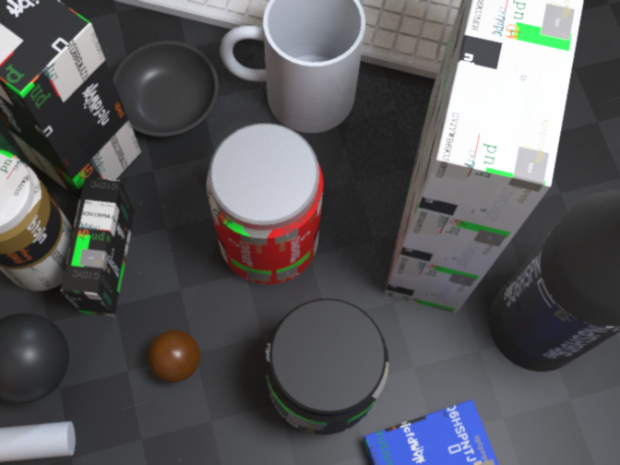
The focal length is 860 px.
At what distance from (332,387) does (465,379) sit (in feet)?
0.482

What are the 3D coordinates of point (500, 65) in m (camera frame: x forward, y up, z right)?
(0.460, 0.089, 0.101)

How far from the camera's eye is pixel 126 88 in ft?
2.403

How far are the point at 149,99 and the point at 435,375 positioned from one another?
1.100 feet

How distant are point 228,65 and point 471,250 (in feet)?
0.896

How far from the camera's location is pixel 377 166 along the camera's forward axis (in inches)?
28.60

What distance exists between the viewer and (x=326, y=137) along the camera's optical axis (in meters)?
0.734

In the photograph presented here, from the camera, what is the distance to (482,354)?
67.4 cm

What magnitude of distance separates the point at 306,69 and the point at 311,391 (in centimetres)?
23.7

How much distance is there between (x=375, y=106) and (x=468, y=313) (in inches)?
7.71

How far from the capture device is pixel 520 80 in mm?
457

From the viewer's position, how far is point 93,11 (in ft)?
2.534

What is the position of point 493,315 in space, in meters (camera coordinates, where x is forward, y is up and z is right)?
(0.669, -0.064, 0.142)

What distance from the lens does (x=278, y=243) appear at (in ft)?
1.937

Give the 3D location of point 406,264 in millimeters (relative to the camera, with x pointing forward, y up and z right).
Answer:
(604, -22, 68)

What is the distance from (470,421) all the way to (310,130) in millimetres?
272

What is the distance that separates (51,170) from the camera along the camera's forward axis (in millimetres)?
682

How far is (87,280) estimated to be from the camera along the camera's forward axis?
61.8 centimetres
